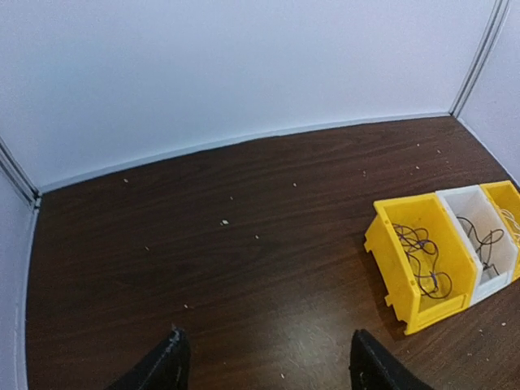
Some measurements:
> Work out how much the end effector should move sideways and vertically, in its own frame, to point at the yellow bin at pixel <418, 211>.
right: 23.1 cm, then down: 8.2 cm
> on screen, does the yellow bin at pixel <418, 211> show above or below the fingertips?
above
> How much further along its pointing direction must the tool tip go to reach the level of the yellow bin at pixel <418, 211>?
about 28.2 cm
